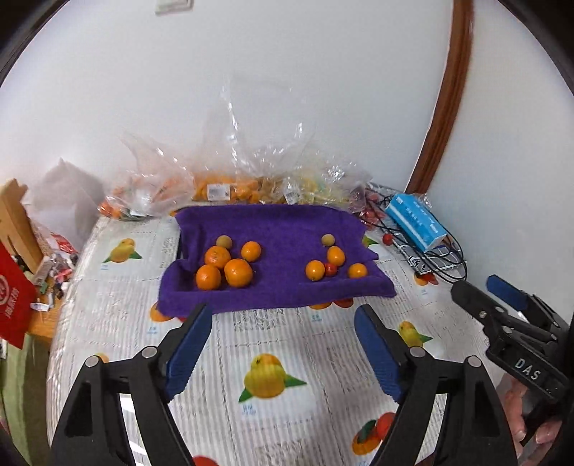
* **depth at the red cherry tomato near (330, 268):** 36 cm
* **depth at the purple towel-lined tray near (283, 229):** 45 cm
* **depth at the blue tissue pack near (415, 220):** 45 cm
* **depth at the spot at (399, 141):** 57 cm
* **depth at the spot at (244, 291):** 29 cm
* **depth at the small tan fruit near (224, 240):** 37 cm
